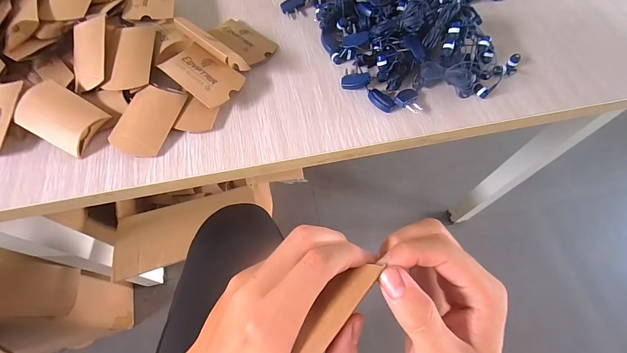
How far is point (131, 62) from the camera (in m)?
0.343
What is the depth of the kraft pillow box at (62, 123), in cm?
33.4
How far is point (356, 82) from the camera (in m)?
0.370
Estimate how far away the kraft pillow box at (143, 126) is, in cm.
33.9
